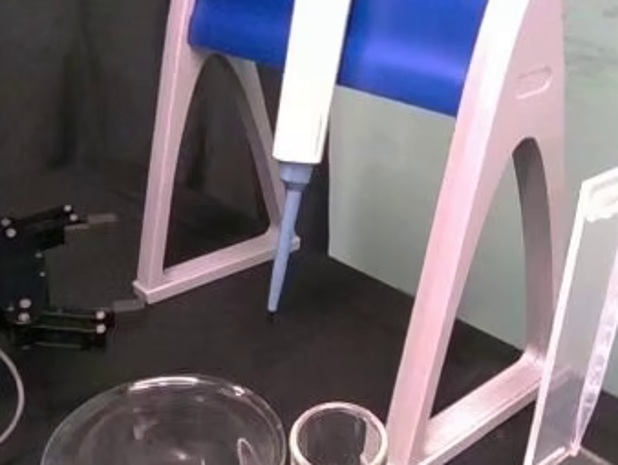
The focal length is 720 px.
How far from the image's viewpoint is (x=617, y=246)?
13.70 inches

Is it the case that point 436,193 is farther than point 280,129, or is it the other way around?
point 436,193

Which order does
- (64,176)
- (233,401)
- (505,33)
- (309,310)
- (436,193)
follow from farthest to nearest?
(436,193), (64,176), (309,310), (505,33), (233,401)

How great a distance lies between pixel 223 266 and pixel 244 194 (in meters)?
0.398

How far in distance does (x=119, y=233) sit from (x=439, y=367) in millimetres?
426

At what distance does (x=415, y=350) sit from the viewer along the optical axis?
1.293 ft

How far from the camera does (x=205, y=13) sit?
52.4 cm

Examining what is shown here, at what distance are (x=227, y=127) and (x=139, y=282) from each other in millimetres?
412

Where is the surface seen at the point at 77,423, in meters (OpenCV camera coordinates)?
(-0.096, 0.080, 0.291)

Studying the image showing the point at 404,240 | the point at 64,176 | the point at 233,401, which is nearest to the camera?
the point at 233,401

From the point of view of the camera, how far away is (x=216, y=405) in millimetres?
318

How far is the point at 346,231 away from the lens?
109.0 cm

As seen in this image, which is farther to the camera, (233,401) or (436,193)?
(436,193)

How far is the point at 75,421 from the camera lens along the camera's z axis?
0.289 metres

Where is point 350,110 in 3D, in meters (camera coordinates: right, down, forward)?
(0.055, -0.164, 0.994)

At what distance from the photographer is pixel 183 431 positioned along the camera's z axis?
328 millimetres

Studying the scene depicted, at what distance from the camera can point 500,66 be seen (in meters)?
0.343

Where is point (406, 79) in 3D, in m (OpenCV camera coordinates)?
(0.052, -0.081, 0.394)

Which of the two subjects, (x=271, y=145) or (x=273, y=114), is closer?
(x=271, y=145)

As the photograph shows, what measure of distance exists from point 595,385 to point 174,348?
0.986ft

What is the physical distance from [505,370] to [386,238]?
544 mm

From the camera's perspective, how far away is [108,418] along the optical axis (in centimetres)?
30.6

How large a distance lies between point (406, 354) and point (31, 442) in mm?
246
